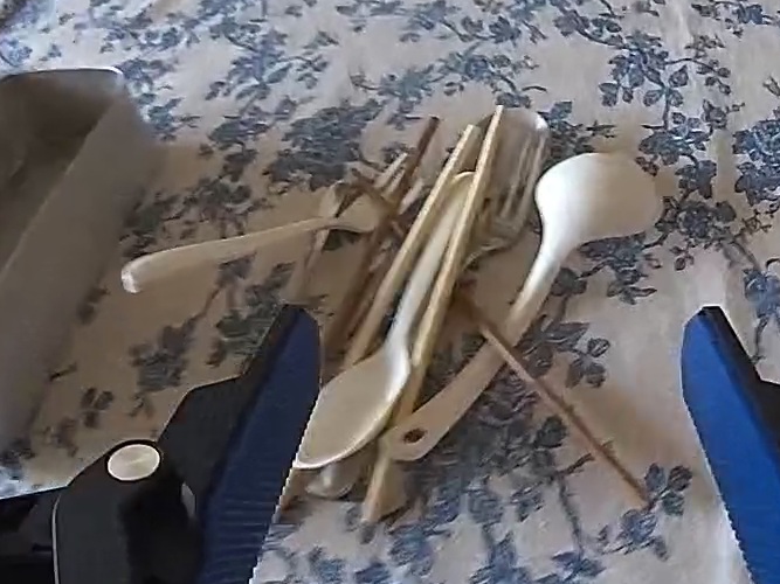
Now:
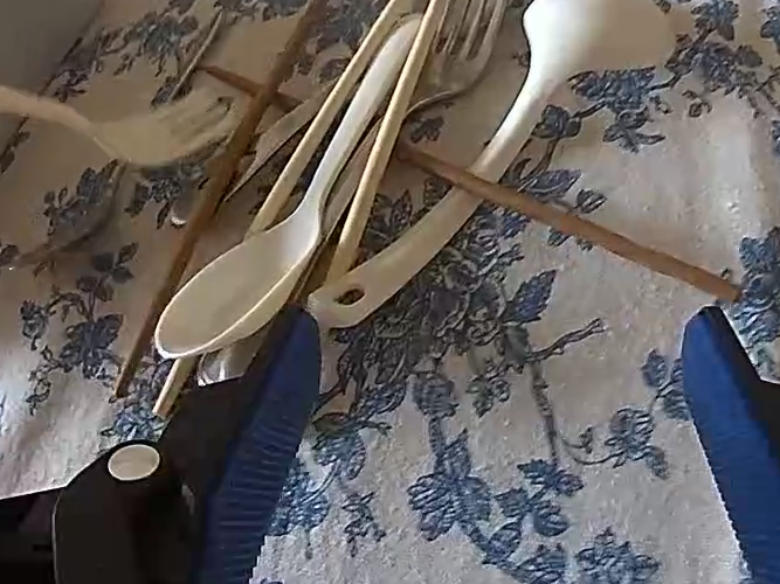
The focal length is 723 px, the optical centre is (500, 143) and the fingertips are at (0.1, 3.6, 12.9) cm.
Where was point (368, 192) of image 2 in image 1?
[431, 337]
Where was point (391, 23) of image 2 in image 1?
[447, 182]
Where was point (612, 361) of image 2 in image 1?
[621, 473]
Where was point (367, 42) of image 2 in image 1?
[431, 199]
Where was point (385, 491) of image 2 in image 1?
[451, 581]
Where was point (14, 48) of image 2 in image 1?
[87, 214]
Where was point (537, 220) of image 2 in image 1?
[556, 365]
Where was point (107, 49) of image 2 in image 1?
[169, 214]
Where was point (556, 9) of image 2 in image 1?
[561, 185]
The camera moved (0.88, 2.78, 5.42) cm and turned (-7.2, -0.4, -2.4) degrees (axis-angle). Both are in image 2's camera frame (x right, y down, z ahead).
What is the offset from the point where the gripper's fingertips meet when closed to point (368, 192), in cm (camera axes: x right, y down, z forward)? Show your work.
Same point in image 1: (431, 337)
Lens distortion: too large to triangulate
Depth by eye ~ 21.1 cm
Right of the camera = (x - centre x) * depth / focal length = (368 - 500) * 21.1 / 723 = -3.9 cm
Down from the camera = (y - centre y) * depth / focal length = (192 - 143) * 21.1 / 723 = 1.4 cm
From the fingertips = (right, down, depth) - fingertips = (-3.9, 1.4, 21.1) - (0.1, 3.6, 12.9) = (-4.0, -2.2, 8.2) cm
If I closed now, would that point be between the fingertips? no
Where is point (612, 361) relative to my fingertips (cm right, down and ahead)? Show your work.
Same point in image 1: (621, 473)
Lens distortion: too large to triangulate
Depth by eye ~ 18.3 cm
Right of the camera ~ 2.9 cm
Down from the camera ~ 5.8 cm
From the fingertips = (right, down, depth) - fingertips = (2.9, 5.8, 18.3) - (0.1, 3.6, 12.9) = (2.8, 2.2, 5.4) cm
If I closed now, would that point be between the fingertips? no
